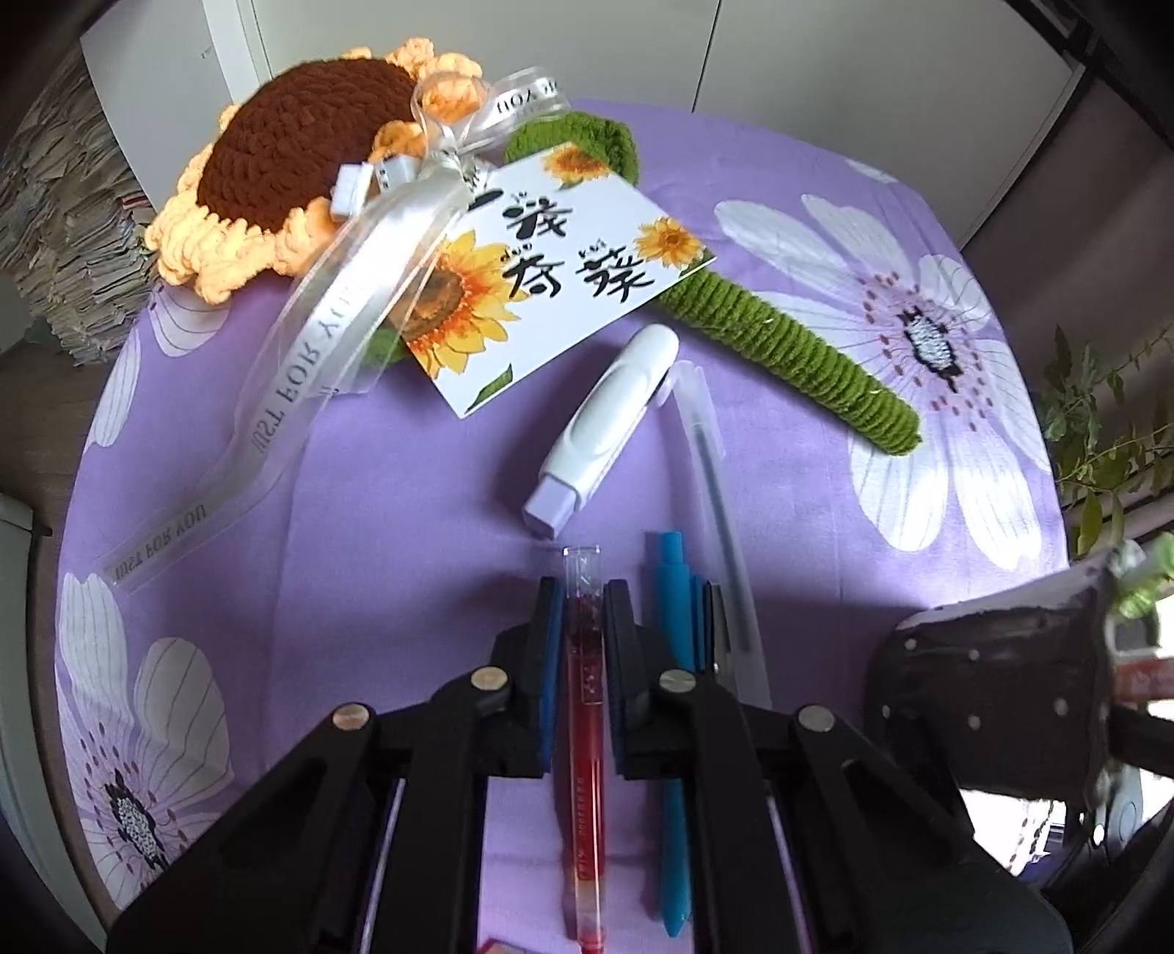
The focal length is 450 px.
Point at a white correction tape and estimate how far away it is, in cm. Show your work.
Pixel: (604, 426)
Opposite edges: (576, 412), (625, 445)
Span in pixels = sqrt((625 - 576)^2 + (445 - 412)^2) = 59 px
Physical span ≈ 1.7 cm
Distance from the camera = focal length * physical span / span in pixels = 450 * 1.7 / 59 = 13.0 cm
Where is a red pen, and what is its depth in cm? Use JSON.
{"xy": [585, 704], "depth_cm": 11.2}
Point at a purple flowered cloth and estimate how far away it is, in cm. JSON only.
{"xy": [366, 528], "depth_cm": 13.5}
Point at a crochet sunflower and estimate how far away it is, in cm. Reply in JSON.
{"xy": [293, 147], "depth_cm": 12.3}
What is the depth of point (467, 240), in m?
0.14
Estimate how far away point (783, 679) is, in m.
0.13
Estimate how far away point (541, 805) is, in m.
0.11
